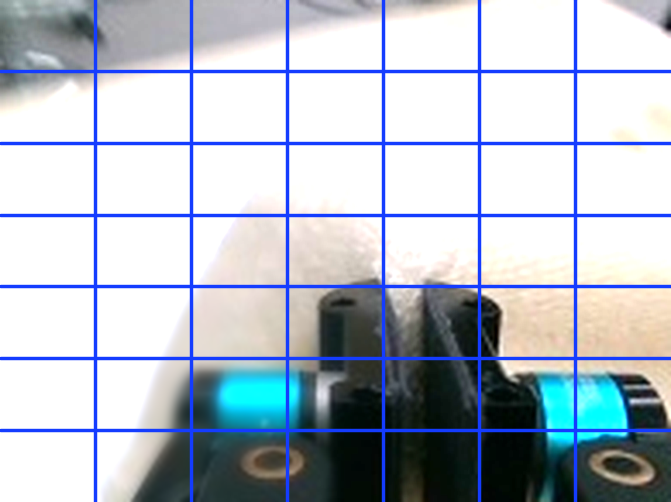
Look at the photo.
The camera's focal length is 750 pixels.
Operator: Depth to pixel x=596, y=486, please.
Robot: 6.7 centimetres
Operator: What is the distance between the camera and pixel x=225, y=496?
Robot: 6.5 centimetres
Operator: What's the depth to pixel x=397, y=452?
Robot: 8.2 centimetres
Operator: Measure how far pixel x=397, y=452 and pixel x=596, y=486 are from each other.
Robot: 2.3 centimetres
